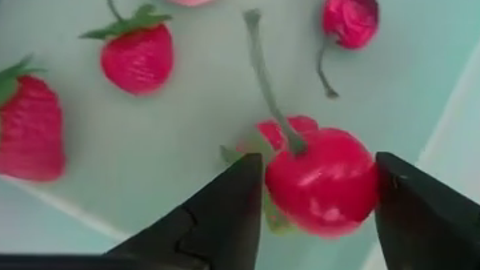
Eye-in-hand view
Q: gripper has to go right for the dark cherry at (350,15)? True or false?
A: true
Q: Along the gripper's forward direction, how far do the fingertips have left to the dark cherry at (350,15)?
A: 6.7 centimeters
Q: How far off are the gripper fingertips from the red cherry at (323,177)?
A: 1.2 centimeters
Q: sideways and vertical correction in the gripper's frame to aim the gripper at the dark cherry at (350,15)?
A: 1.6 centimeters to the right / 2.9 centimeters up
